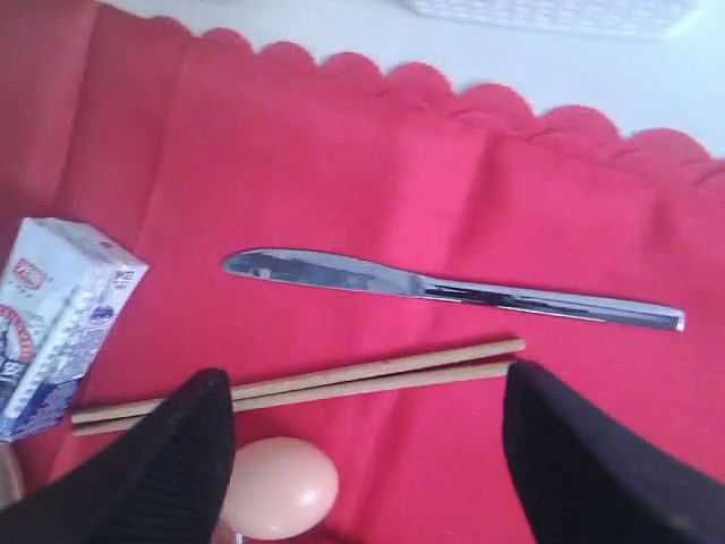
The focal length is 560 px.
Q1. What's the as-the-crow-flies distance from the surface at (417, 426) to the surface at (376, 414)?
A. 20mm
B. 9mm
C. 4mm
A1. A

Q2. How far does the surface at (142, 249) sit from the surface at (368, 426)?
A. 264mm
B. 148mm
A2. B

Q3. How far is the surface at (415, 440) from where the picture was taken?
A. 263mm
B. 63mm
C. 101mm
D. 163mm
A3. A

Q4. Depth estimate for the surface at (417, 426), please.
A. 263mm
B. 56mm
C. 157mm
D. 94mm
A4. A

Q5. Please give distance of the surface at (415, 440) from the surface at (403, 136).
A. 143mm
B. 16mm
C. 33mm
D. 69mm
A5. A

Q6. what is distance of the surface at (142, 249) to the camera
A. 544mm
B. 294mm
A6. B

